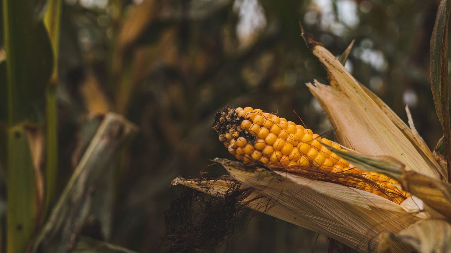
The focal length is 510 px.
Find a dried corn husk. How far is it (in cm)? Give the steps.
Pixel: (367, 118)
Edges: (303, 35), (438, 178)
Span in pixels = sqrt((438 - 303)^2 + (178 - 35)^2) = 197 px
True span: about 14.5 cm
Distance = focal length * true span / span in pixels = 510 * 14.5 / 197 = 37.5 cm
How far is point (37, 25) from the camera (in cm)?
46.8
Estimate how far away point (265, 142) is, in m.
0.347
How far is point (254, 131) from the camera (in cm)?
34.5
